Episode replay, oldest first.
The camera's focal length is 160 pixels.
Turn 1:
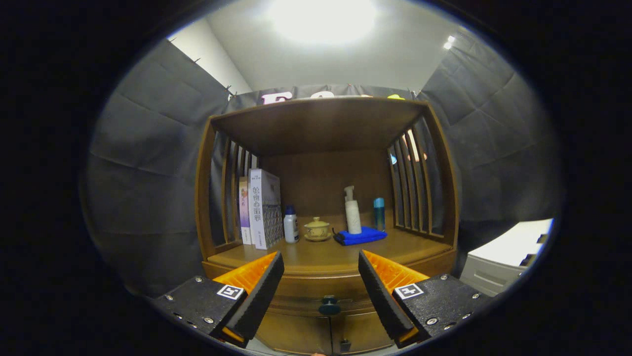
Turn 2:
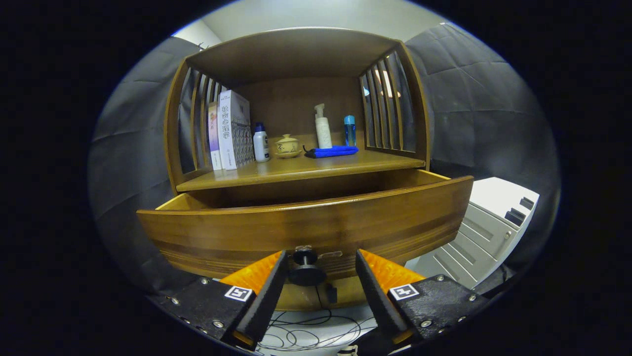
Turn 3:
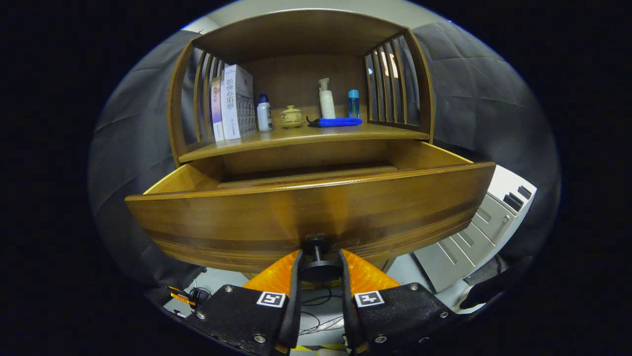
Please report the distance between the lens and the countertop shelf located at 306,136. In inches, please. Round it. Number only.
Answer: 10
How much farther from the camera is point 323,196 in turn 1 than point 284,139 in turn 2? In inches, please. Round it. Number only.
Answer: 6
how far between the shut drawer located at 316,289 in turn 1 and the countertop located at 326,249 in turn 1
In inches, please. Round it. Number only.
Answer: 6
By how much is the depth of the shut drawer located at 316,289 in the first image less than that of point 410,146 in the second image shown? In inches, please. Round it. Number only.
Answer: 5
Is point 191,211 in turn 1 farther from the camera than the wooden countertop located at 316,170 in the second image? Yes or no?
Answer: yes
